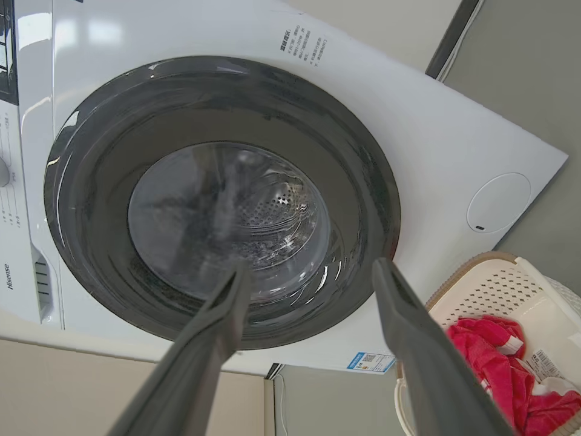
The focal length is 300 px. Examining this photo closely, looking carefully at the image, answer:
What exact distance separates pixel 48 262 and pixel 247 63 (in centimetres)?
46.4

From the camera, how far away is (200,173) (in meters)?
0.43

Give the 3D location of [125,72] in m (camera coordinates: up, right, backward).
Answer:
(0.154, -0.175, -0.318)

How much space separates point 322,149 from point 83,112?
10.61 inches

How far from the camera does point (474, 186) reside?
0.41 m

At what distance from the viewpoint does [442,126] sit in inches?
14.52

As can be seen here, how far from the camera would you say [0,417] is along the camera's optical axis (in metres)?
0.95

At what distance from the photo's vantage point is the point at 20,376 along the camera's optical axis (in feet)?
3.42

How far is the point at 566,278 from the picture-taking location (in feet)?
1.32

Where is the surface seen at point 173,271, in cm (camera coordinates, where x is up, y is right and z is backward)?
(-9.1, -19.7, -51.4)

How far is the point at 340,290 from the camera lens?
0.48 m

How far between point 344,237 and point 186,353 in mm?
377

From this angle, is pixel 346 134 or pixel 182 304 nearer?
pixel 346 134

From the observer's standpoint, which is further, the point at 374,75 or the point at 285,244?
the point at 285,244

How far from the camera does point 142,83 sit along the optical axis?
1.035 feet

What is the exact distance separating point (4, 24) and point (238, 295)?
44.5cm

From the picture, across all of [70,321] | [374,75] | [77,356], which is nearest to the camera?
[374,75]

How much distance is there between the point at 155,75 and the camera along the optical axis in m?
0.31

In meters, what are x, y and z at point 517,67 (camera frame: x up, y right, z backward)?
(0.309, 0.465, -0.559)

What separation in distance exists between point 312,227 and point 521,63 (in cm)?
55.0

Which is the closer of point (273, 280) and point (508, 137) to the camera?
point (508, 137)

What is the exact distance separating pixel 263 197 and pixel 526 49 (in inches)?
23.91

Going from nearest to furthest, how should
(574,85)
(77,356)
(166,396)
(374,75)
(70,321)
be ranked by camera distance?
1. (166,396)
2. (374,75)
3. (574,85)
4. (70,321)
5. (77,356)
